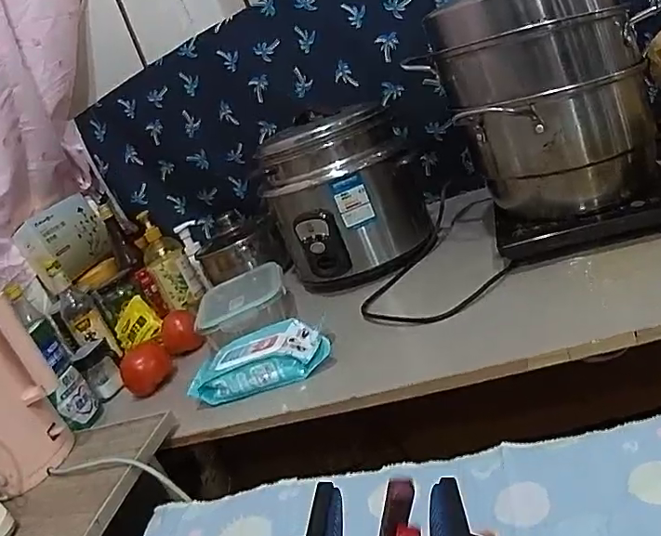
Operator: does the surface at (47, 213) sit further than 0.63 meters away from the lens
Robot: Yes
Operator: The surface at (212, 126) or the surface at (563, 337), farther from camera?
Robot: The surface at (212, 126)
Operator: If I'm looking through this camera, how far away is the surface at (58, 510)?
Robot: 0.586 meters
Operator: Out of the surface at (586, 182) and the surface at (154, 180), which one is the farther away?
Robot: The surface at (154, 180)
Operator: Work out how far the surface at (78, 461) is from the camera's viewpoint.
Robot: 0.687 meters
Operator: how far away is the surface at (47, 213) from the surface at (586, 182)
Robot: 1.038 meters
